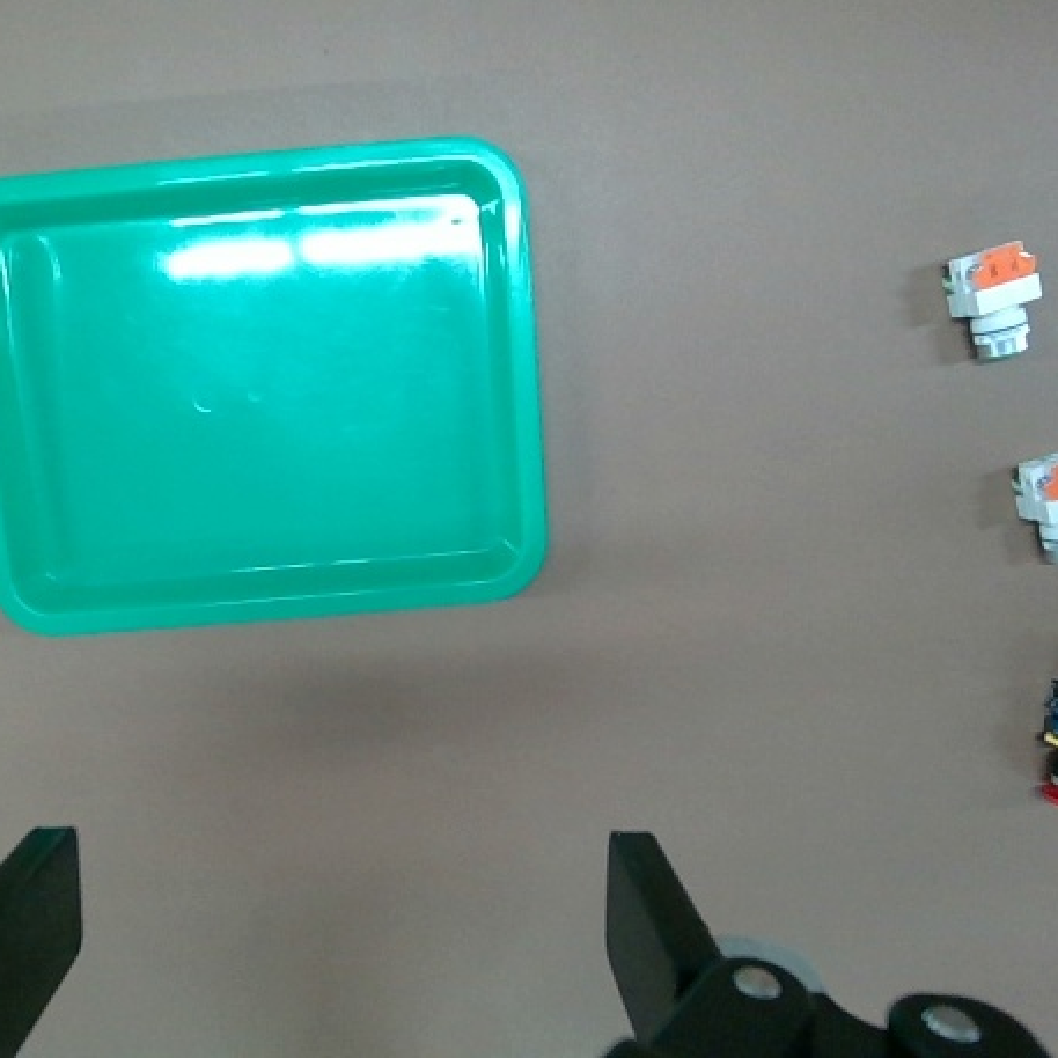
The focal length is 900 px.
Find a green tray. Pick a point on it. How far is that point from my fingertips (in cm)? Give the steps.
Where the fingertips would meet: at (346, 851), depth ≈ 16.4 cm
Green tray: at (248, 385), depth ≈ 53.7 cm
Ahead = object depth - fingertip depth = 53.7 - 16.4 = 37.3 cm
Right of the fingertips ≈ -8.2 cm
Down from the fingertips ≈ -13.8 cm
Distance = sqrt(ahead^2 + right^2 + down^2) = sqrt(37.3^2 + (-8.2)^2 + (-13.8)^2) = 40.6 cm
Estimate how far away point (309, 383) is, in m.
0.54
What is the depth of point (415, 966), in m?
0.60
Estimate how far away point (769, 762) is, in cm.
57.7
